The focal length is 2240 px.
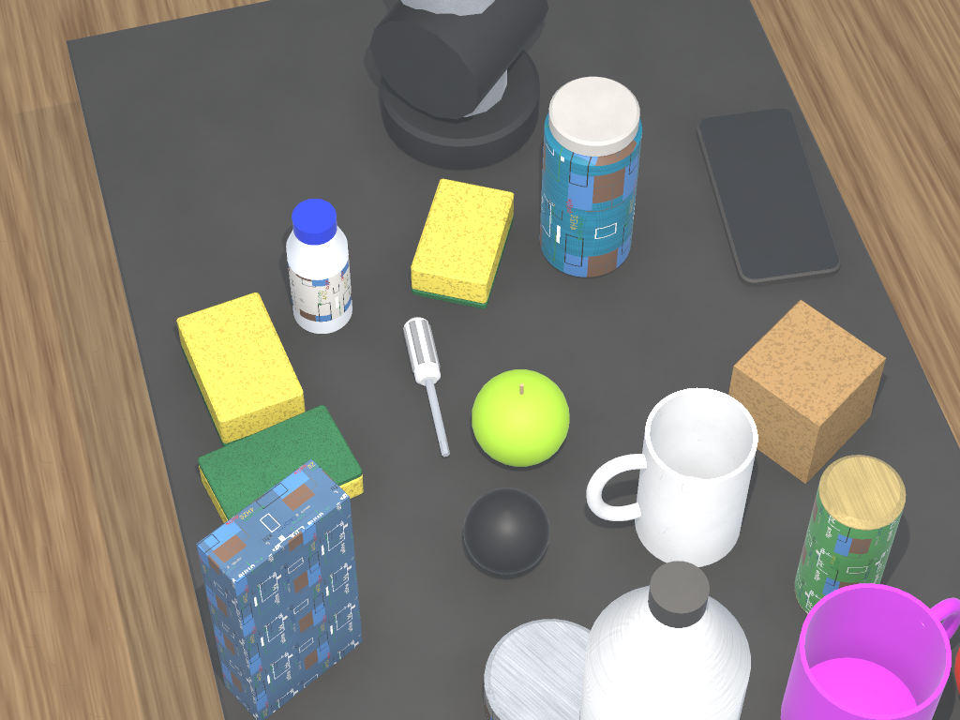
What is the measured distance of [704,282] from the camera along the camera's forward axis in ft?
5.320

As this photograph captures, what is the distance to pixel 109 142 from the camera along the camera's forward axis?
1693mm

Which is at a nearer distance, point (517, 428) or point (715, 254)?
point (517, 428)

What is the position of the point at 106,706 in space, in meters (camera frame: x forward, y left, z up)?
(2.172, 0.362, -0.335)

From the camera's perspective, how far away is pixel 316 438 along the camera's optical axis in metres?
1.512

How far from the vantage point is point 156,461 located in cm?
232.8

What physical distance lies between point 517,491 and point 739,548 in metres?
0.158

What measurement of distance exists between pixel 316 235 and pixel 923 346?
1080 mm

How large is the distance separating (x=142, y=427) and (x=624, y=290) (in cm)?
87.4

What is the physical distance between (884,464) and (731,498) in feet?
0.340

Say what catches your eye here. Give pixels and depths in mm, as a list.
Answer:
- ball [506,531]: 1444 mm

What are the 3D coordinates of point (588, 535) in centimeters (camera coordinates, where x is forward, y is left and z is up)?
(150.3, -7.3, -11.8)

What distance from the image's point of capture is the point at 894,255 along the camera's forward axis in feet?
8.142

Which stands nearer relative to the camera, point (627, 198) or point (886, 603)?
point (886, 603)

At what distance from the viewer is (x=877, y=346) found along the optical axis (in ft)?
5.219

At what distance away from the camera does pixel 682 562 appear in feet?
3.733

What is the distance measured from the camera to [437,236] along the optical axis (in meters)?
1.603
